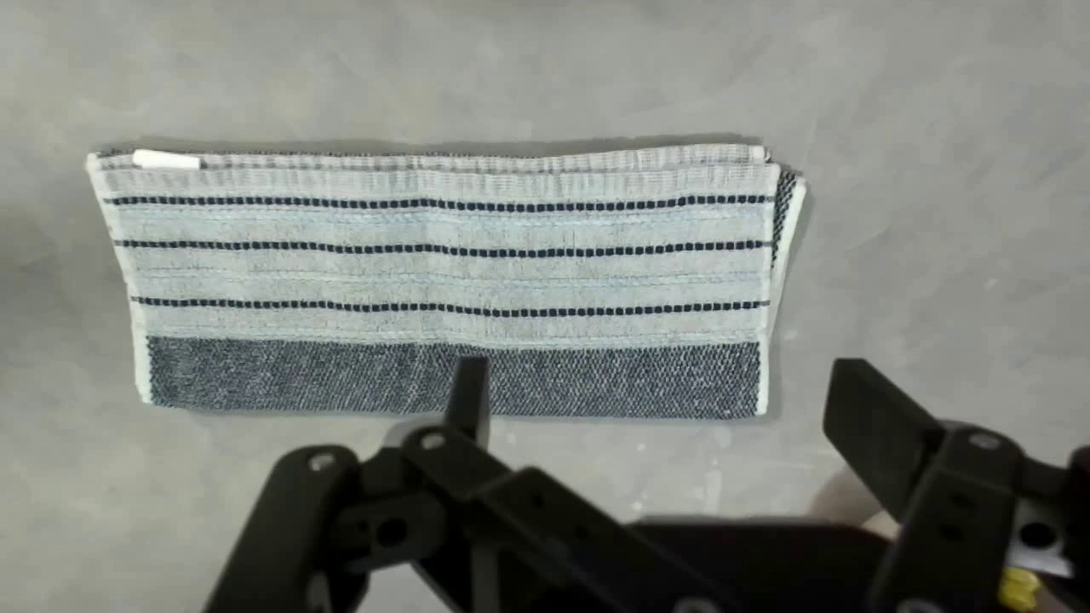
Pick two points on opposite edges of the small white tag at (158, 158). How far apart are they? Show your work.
True size: about 4.2 cm
Endpoints: (132, 158), (200, 160)
Size in pixels = sqrt((200 - 132)^2 + (160 - 158)^2) = 68 px
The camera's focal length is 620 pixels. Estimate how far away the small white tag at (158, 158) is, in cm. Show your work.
Distance = focal length * true size / size in pixels = 620 * 4.2 / 68 = 38.3 cm
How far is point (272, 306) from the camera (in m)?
0.41
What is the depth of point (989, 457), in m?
0.11
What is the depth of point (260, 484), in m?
0.49
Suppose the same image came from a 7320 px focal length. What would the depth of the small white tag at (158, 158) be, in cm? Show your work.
Distance = focal length * true size / size in pixels = 7320 * 4.2 / 68 = 452.1 cm
